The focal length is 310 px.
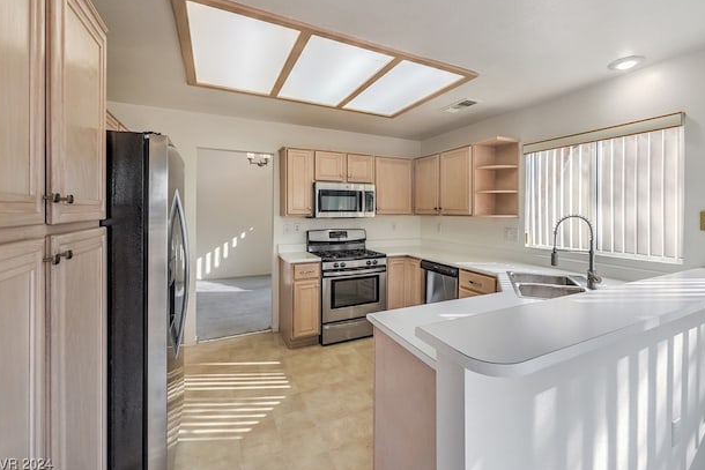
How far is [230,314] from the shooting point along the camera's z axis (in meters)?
4.55

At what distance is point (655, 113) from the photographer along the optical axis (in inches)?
86.9

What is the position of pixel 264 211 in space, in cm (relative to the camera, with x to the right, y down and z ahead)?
(-214, -56, 757)

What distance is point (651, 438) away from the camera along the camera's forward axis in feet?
4.33

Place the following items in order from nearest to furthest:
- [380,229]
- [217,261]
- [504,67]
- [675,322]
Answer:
[675,322] < [504,67] < [380,229] < [217,261]

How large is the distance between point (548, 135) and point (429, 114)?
119 cm

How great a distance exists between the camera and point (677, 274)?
5.99ft

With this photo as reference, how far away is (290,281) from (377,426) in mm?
2058

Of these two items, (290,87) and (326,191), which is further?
(326,191)

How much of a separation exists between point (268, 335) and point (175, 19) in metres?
3.15

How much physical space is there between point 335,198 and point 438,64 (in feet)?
6.33

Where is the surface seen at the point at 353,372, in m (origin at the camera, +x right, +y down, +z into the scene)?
(0.01, 1.25, 2.84)

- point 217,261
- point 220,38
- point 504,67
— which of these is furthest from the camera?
point 217,261

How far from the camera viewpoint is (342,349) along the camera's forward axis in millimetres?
3356

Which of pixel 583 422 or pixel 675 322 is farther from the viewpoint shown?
pixel 675 322

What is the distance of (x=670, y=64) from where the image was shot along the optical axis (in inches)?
83.6

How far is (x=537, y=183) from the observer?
3118mm

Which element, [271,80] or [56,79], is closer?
[56,79]

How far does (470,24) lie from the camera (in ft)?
5.81

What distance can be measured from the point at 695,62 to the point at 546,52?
3.17 feet

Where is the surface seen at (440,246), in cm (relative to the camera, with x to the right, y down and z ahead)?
(125, 16, 438)

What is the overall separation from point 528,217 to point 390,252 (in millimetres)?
1628

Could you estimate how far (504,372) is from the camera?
685 millimetres
